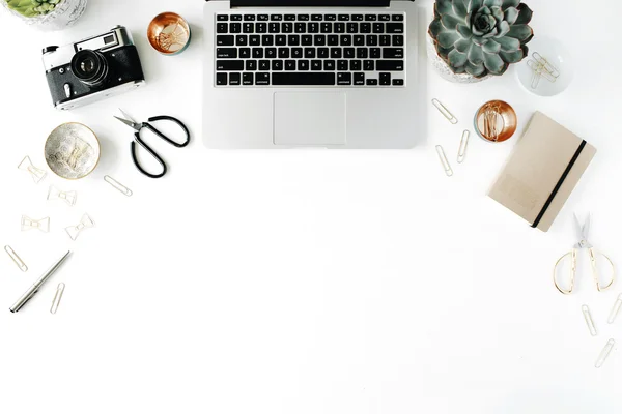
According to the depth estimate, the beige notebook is 95.8 centimetres from the camera.
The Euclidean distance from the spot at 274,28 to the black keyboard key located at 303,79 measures 8.3 centimetres.
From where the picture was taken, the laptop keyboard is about 95.1 centimetres away.
